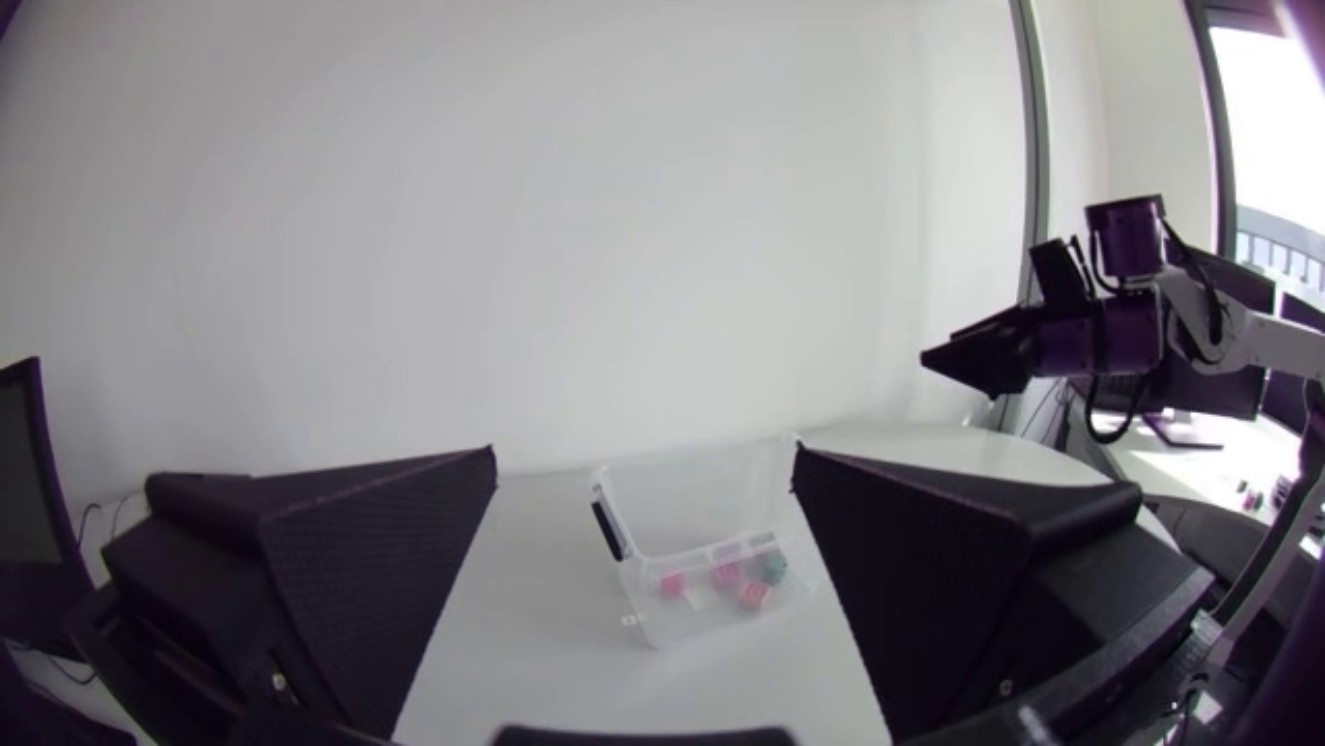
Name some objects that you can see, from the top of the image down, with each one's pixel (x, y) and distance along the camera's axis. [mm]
clear plastic box: [713, 537], 627 mm
pink cube: [727, 575], 435 mm
pink cube: [754, 593], 492 mm

